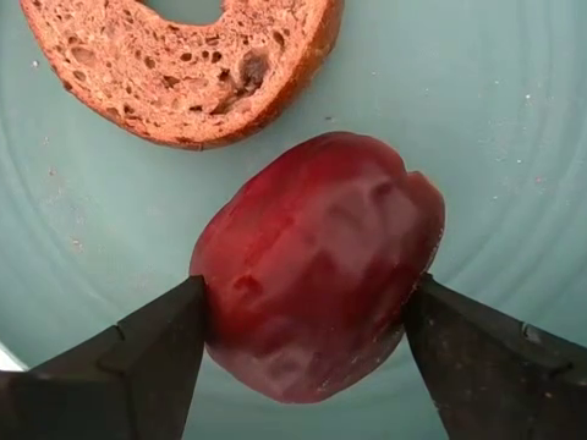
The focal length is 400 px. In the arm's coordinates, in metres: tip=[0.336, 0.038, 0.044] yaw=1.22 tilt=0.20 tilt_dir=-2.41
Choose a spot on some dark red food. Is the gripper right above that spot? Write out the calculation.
Dark red food: at (318, 262)
Where the gripper would land: (302, 288)
Offset right in the picture ≈ 0.005 m
Offset up in the picture ≈ 0.013 m
Picture right, in the arm's axes = (cos(yaw), sin(yaw)) = (cos(1.22), sin(1.22)) = (0.344, 0.939)
Picture up, in the arm's axes = (-sin(yaw), cos(yaw)) = (-0.939, 0.344)
Move = offset right × picture right + offset up × picture up = 0.005 × (0.344, 0.939) + 0.013 × (-0.939, 0.344) = (-0.010, 0.009) m
New position = tip + move = (0.336, 0.038) + (-0.010, 0.009) = (0.326, 0.047) m
Distance to move = √((-0.010)² + 0.009²) = 0.013 m
Lined up (within 0.02 m)? 0.013 < 0.02, so yes
